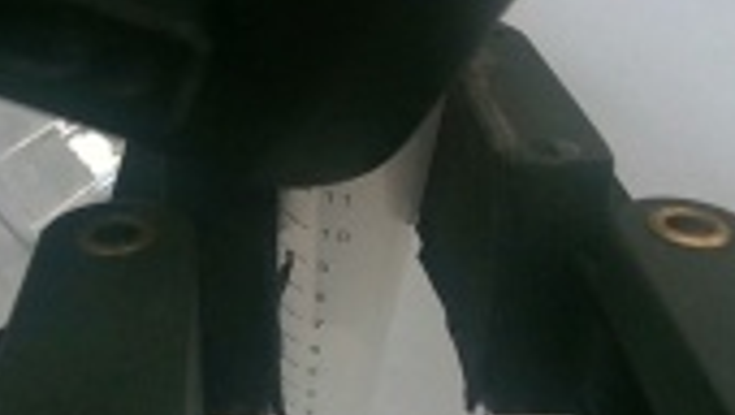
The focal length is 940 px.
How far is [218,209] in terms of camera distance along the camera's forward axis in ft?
0.248

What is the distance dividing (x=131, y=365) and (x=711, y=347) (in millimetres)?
36

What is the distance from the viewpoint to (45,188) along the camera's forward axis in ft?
0.677

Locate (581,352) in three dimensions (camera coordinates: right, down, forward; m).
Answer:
(0.018, 0.012, 0.083)

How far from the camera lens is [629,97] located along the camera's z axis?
23.3 centimetres

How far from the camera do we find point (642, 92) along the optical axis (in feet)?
0.766

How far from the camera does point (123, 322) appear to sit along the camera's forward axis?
0.203 feet

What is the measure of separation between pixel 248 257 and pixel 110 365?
21 mm

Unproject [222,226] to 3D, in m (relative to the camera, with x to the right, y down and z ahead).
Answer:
(-0.012, 0.001, 0.076)

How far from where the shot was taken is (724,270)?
0.071 metres

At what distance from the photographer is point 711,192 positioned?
220 mm

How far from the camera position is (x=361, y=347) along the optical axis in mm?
113

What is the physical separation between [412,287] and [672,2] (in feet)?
0.364

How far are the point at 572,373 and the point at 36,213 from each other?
0.150 meters

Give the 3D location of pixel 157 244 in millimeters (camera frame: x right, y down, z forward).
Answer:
(-16, 3, 69)

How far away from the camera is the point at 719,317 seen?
0.216ft
